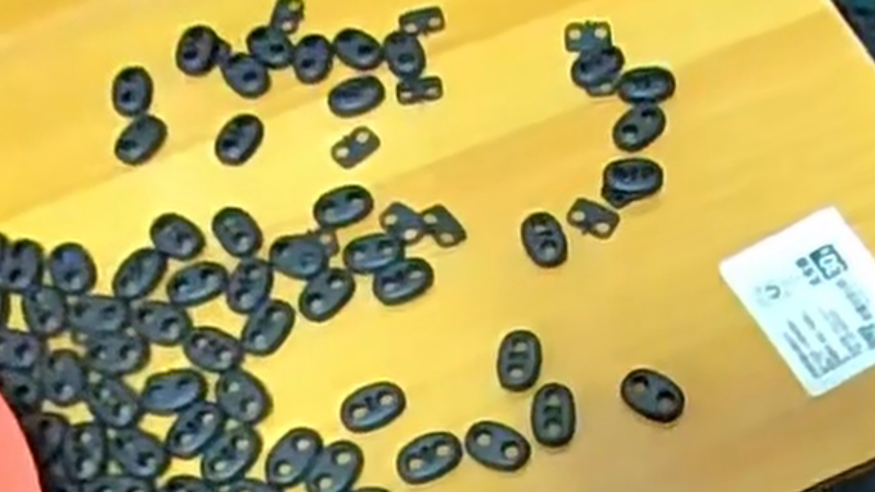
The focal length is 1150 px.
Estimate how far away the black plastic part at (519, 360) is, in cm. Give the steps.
Endpoints: (519, 329), (519, 391)
True size ≈ 2.1 cm
Apparent size = 391 - 329 = 62 px
Distance from the camera = focal length × true size / apparent size = 1150 × 2.1 / 62 = 39.0 cm
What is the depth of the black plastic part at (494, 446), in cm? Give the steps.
Endpoints: (464, 446), (530, 446)
True size ≈ 2.2 cm
Apparent size = 530 - 464 = 66 px
Distance from the camera = focal length × true size / apparent size = 1150 × 2.2 / 66 = 38.3 cm
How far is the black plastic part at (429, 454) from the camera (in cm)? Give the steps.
Endpoints: (397, 458), (461, 458)
True size ≈ 2.1 cm
Apparent size = 461 - 397 = 64 px
Distance from the camera = focal length × true size / apparent size = 1150 × 2.1 / 64 = 37.7 cm
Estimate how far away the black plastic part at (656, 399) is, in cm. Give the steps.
Endpoints: (620, 395), (684, 396)
True size ≈ 2.1 cm
Apparent size = √((684 - 620)² + (396 - 395)²) = 64 px
Distance from the camera = focal length × true size / apparent size = 1150 × 2.1 / 64 = 37.7 cm
